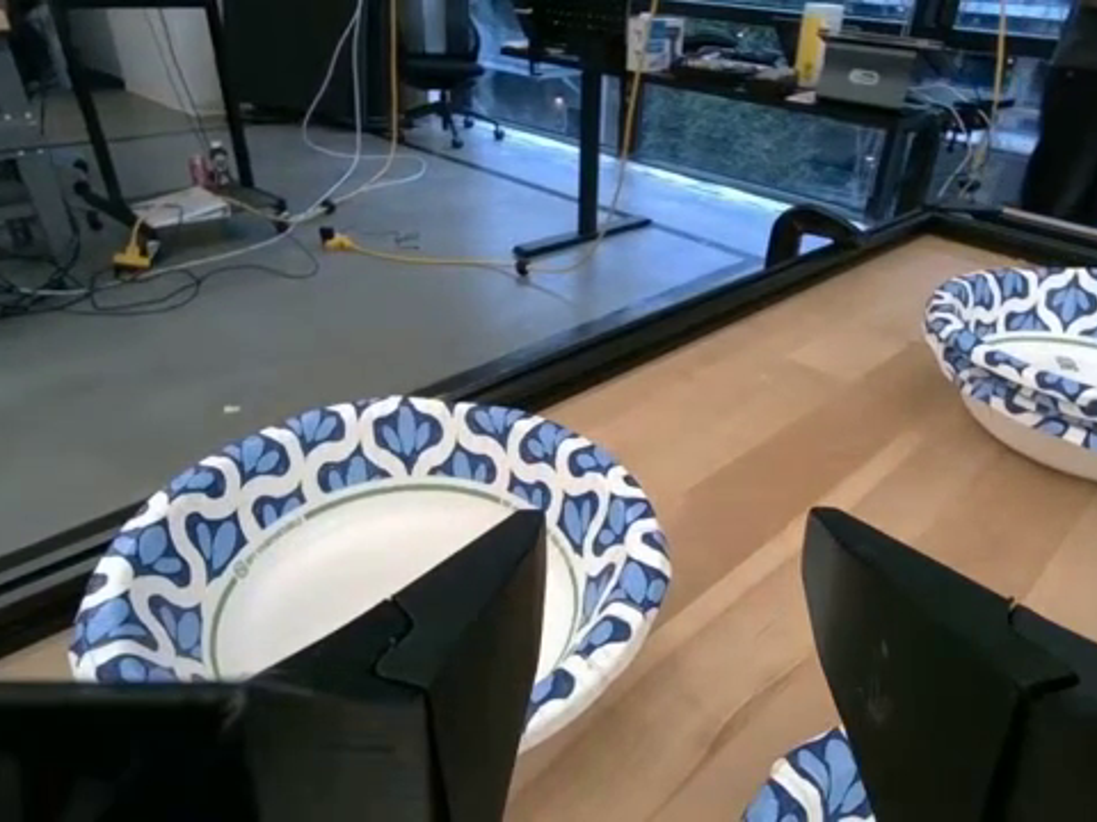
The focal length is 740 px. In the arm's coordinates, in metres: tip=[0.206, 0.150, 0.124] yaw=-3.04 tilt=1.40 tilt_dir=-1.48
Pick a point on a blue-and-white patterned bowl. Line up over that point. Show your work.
Blue-and-white patterned bowl: pixel (812, 788)
Going straight down, the gripper lands: below the image
Offset right in the image: about 0.047 m
Offset up in the image: about 0.028 m
Image right, in the arm's axes = (cos(yaw), sin(yaw)) = (cos(-3.04), sin(-3.04)) = (-0.995, -0.101)
Image up, in the arm's axes = (-sin(yaw), cos(yaw)) = (0.101, -0.995)
Move = offset right * image right + offset up * image up = 0.047 * (-0.995, -0.101) + 0.028 * (0.101, -0.995) = (-0.044, -0.033) m
Target = tip + move = (0.206, 0.150) + (-0.044, -0.033) = (0.162, 0.117) m
Distance to move = sqrt((-0.044)^2 + (-0.033)^2) = 0.055 m
Lined up before the move (within 0.02 m)? 0.055 >= 0.02, so no
